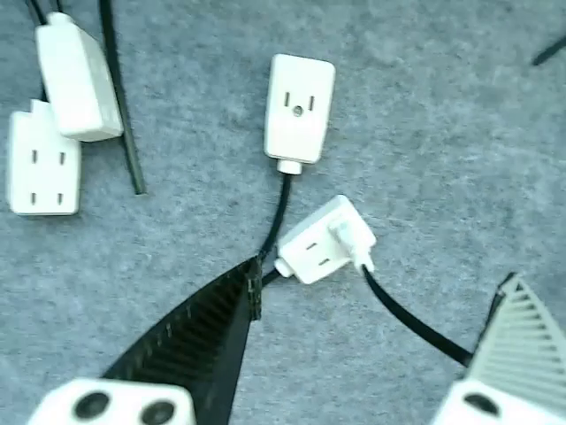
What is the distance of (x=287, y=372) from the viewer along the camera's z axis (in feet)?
0.87

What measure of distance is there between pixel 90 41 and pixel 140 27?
0.03 m

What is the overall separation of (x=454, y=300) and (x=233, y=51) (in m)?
0.19

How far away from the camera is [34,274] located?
24.0cm

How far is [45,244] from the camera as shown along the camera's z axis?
9.21 inches

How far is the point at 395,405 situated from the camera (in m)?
0.28

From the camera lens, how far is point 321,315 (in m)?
0.25

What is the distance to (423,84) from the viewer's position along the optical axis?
0.679ft

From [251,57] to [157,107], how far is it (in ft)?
0.18

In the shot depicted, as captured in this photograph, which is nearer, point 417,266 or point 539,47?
point 539,47

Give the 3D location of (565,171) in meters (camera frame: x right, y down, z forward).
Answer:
(0.157, -0.022, 0.223)

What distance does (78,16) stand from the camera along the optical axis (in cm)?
19.4

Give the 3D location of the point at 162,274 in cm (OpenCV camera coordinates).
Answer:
(-7.3, 3.8, 24.1)

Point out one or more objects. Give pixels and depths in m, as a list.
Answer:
- empty socket (299, 107): 0.191 m
- white plug (351, 237): 0.202 m
- white block (74, 80): 0.174 m
- slotted socket (38, 173): 0.191 m

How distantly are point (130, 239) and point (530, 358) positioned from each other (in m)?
0.21

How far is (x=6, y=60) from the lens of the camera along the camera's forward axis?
0.657 ft

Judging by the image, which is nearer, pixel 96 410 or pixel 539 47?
pixel 96 410

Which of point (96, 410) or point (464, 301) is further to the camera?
point (464, 301)
